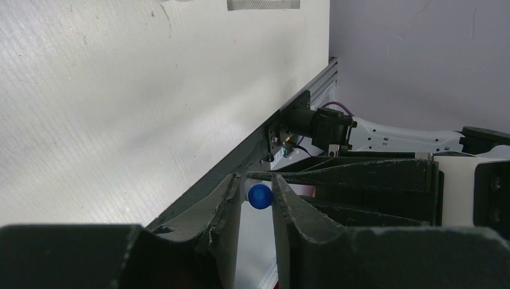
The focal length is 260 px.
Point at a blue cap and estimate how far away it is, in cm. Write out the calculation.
Position in the image: (259, 192)
Opposite edges: (260, 183), (260, 209)
Apparent size = 209 - 183 = 26 px
True size ~ 1.3 cm
Distance from the camera = focal length * true size / apparent size = 260 * 1.3 / 26 = 13.0 cm
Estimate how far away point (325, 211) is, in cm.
19.4
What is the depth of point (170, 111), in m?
0.33
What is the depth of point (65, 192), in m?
0.25
